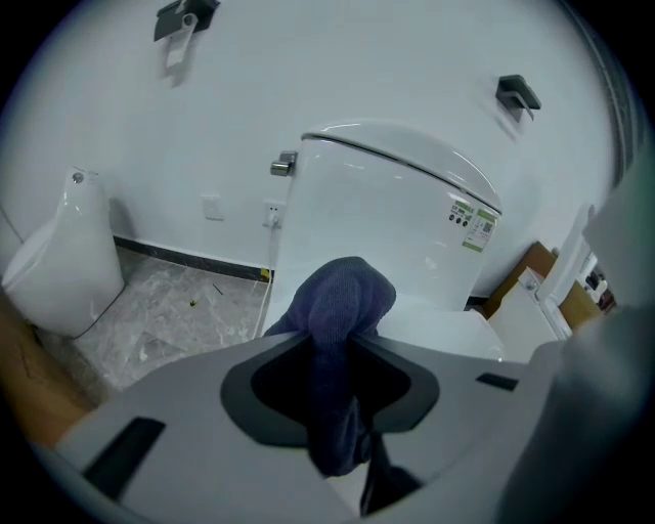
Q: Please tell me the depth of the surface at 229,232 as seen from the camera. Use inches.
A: around 21.7 inches
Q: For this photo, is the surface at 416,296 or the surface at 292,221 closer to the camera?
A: the surface at 292,221
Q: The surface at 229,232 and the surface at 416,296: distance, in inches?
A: around 25.4 inches
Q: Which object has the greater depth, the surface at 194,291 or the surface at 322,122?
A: the surface at 194,291
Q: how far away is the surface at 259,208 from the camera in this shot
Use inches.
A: around 19.3 inches
